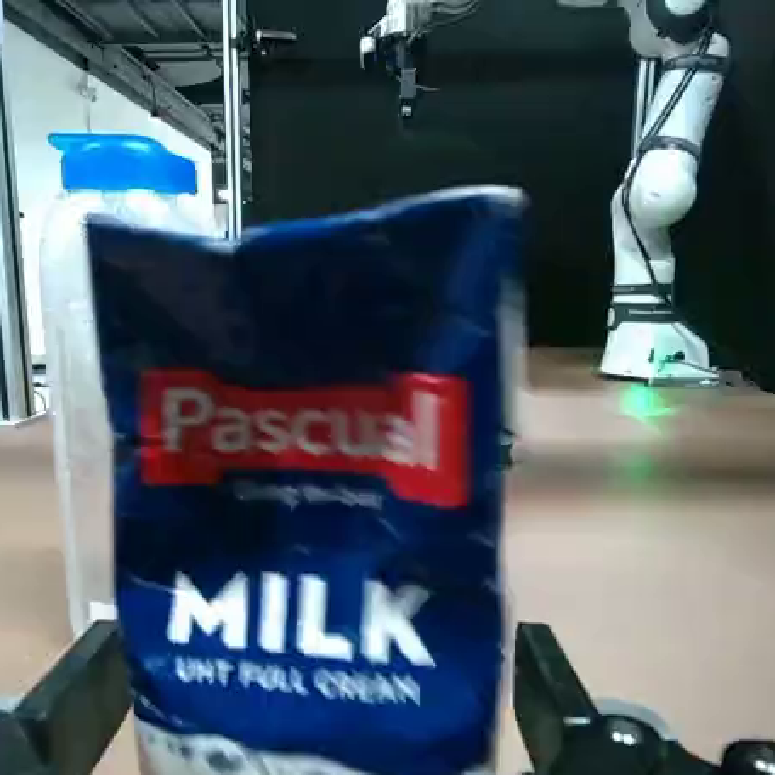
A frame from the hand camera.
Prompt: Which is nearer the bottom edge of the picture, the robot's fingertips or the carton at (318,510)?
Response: The robot's fingertips are closer to the bottom edge than the carton at (318,510).

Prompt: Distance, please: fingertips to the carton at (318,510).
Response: 2.1 inches in a straight line.

